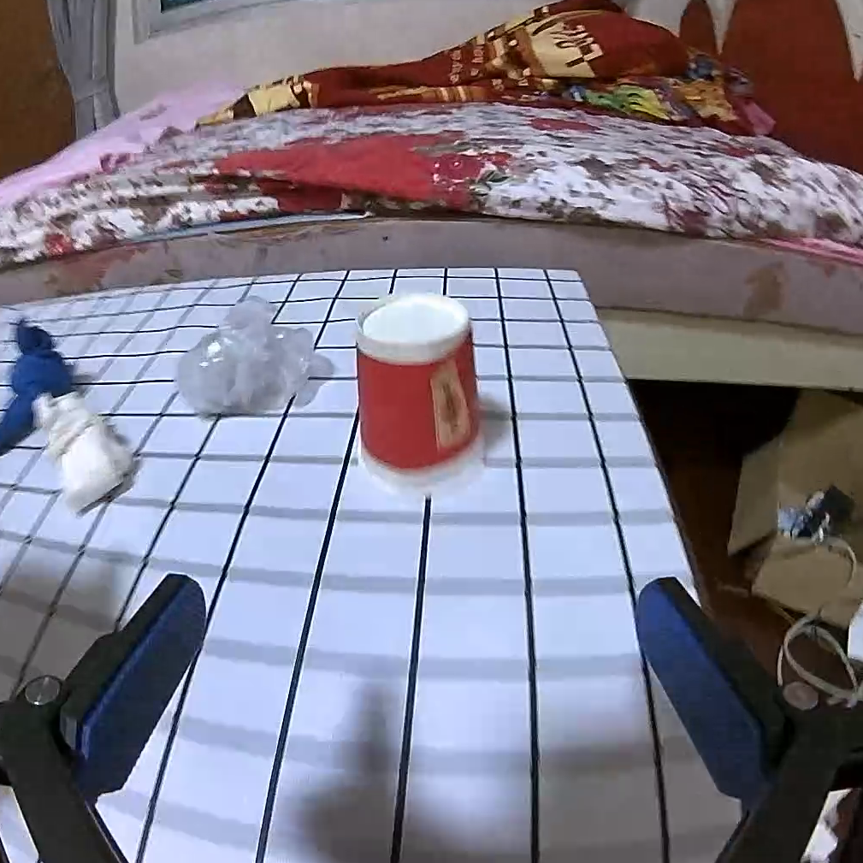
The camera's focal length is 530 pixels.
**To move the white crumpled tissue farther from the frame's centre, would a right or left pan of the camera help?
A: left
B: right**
B: right

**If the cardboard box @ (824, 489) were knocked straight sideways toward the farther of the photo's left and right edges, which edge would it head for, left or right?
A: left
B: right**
A: left

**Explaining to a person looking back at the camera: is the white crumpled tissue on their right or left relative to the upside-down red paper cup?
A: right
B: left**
A: right

